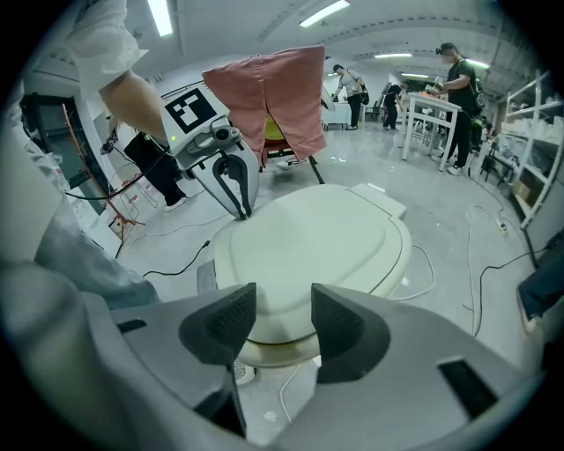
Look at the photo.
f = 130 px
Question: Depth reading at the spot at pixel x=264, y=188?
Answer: approximately 112.3cm

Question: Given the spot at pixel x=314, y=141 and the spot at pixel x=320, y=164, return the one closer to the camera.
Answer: the spot at pixel x=314, y=141

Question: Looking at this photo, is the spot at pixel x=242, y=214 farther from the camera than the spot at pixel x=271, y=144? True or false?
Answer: false

